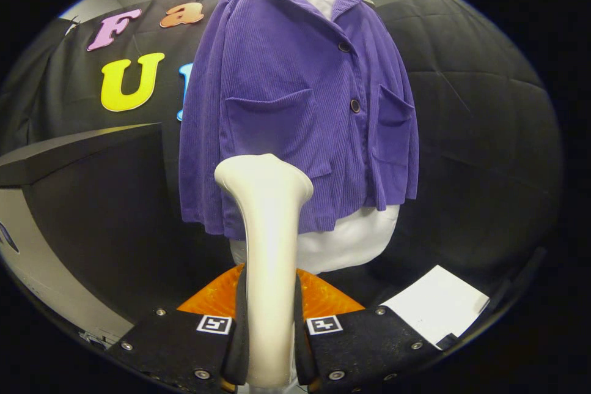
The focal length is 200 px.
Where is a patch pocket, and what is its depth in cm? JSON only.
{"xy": [268, 126], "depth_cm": 25.2}
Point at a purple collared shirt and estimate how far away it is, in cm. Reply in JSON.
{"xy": [298, 92], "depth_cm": 24.1}
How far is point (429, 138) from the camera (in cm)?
54.2
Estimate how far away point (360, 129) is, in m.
0.263
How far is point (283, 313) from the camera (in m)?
0.092
